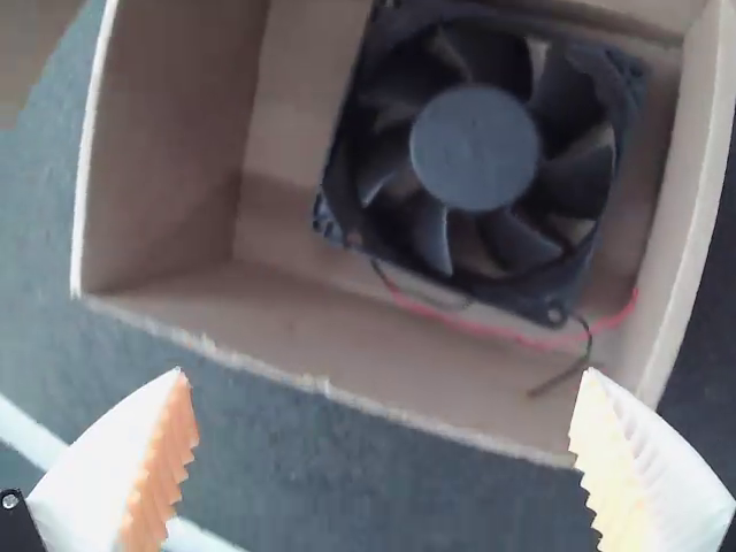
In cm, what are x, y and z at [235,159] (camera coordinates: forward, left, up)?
(24.0, 5.6, 5.1)

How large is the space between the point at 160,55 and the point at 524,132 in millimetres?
118

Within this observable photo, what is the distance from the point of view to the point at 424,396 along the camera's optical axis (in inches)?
6.25

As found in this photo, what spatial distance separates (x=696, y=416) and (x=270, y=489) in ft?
0.63

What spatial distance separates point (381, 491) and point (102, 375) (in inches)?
6.39

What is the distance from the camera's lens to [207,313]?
0.19m

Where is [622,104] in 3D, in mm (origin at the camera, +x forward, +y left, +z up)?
(176, -76, 58)

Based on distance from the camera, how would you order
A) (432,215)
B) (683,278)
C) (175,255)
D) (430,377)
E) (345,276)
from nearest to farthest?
1. (683,278)
2. (430,377)
3. (432,215)
4. (175,255)
5. (345,276)

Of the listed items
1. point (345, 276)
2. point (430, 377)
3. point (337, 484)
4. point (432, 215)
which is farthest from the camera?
point (337, 484)

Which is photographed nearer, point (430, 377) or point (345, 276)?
point (430, 377)

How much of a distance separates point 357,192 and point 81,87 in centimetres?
18.4

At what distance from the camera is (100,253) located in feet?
0.60

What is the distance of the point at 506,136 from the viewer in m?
0.18

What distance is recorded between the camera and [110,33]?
0.16 m

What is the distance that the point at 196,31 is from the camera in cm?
19.4

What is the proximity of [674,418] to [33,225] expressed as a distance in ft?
1.11

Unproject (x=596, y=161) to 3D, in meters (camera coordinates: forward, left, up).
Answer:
(0.179, -0.067, 0.039)

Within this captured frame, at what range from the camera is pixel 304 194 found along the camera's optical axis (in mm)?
242

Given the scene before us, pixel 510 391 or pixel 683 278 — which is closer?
pixel 683 278

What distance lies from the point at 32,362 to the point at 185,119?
22.3 cm

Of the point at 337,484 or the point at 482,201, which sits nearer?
the point at 482,201

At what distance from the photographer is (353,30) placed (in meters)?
0.22

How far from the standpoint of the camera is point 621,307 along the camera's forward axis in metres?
0.21
